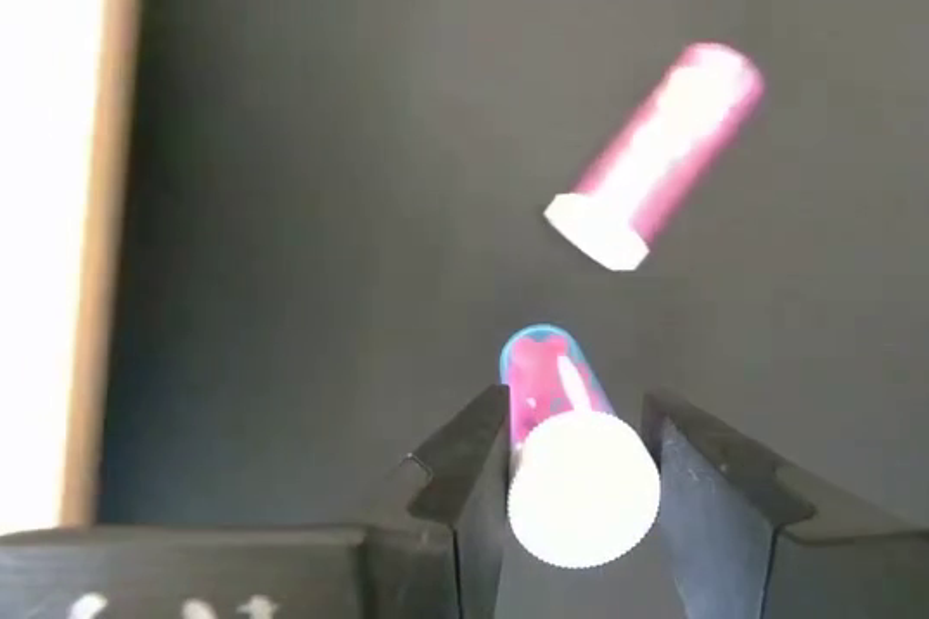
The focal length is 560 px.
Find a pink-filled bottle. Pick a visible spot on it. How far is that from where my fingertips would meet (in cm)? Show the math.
Where the fingertips would meet: pixel (579, 411), depth ~ 11.0 cm
Pink-filled bottle: pixel (613, 213), depth ~ 15.2 cm
Forward = object depth - fingertip depth = 15.2 - 11.0 = 4.2 cm
Right of the fingertips ~ 1.3 cm
Down from the fingertips ~ -4.6 cm
Total distance = sqrt(forward**2 + right**2 + down**2) = sqrt(4.2**2 + 1.3**2 + (-4.6)**2) = 6.4 cm
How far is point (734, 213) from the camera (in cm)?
17.7
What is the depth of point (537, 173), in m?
0.168
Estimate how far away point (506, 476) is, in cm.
8.8
